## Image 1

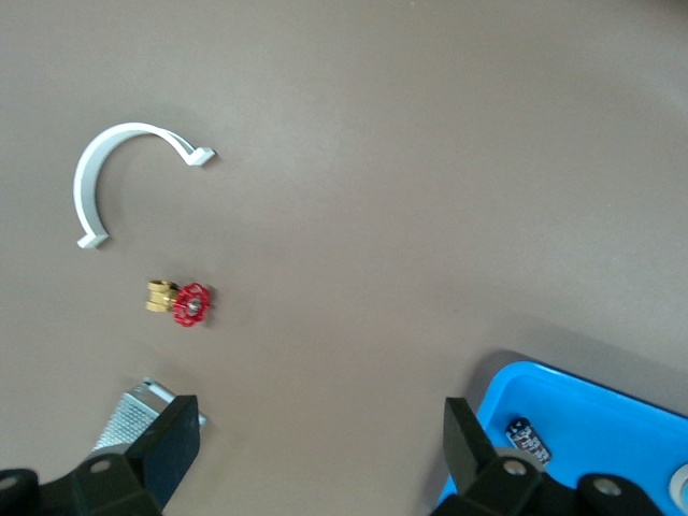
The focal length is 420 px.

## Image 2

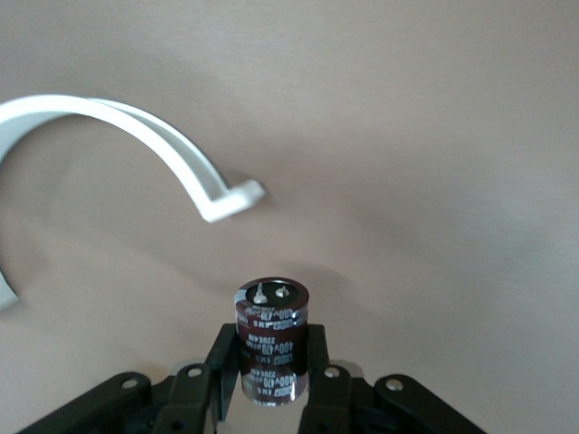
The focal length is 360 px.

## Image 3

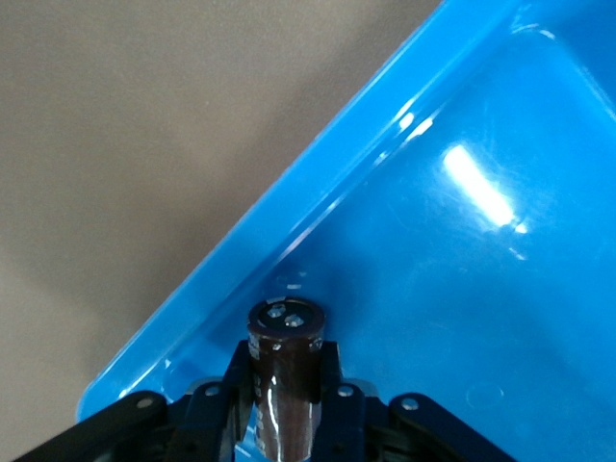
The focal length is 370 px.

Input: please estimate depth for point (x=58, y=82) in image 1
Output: Around 19.8 inches.
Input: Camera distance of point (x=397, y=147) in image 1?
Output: The camera is 18.1 inches from point (x=397, y=147) in image 1.
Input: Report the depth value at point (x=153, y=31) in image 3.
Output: 5.0 inches or so.
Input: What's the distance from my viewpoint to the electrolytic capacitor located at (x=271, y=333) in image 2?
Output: Close to 5.3 inches.
